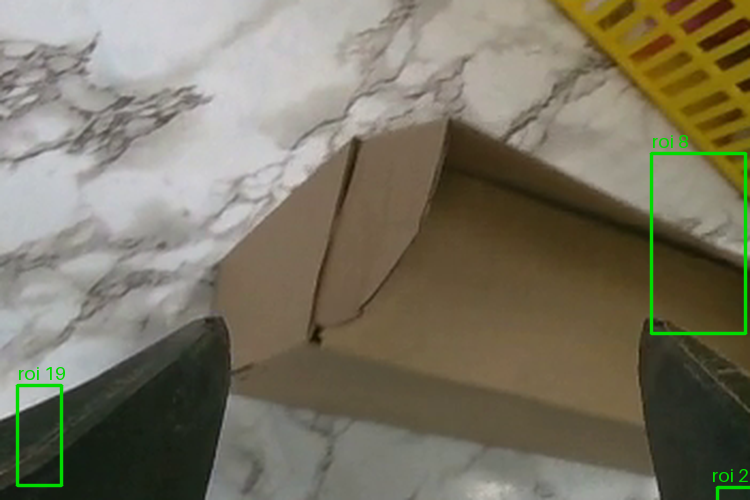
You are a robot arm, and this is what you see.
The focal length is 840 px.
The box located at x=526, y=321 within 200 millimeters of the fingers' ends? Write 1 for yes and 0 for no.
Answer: 1
